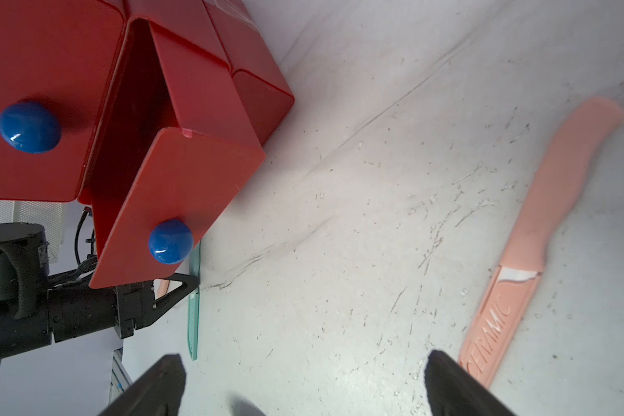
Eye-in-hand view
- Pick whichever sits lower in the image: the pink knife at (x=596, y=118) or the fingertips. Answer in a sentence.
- In the image, the fingertips appear lower than the pink knife at (x=596, y=118).
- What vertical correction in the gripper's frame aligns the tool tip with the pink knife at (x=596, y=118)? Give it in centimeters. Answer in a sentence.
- In the gripper frame, the vertical correction needed to align with the pink knife at (x=596, y=118) is 6.7 centimeters up.
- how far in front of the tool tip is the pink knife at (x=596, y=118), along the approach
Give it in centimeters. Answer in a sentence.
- The pink knife at (x=596, y=118) lies ahead of the gripper tips, along the gripper axis, by 7.5 centimeters.
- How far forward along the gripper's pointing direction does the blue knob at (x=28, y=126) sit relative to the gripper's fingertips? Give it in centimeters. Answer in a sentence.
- The forward distance from the fingertips along the gripper's axis to the blue knob at (x=28, y=126) is 11.5 centimeters.
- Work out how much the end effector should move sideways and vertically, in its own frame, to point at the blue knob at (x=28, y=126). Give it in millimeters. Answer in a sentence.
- In the end effector's frame, pointing the fingers straight at the blue knob at (x=28, y=126) calls for a shift of 176 millimeters to the left and 56 millimeters up.
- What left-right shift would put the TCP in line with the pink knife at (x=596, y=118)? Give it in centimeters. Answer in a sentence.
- Compared with the fingertips, the pink knife at (x=596, y=118) sits off to the side by 14.3 centimeters to the right.
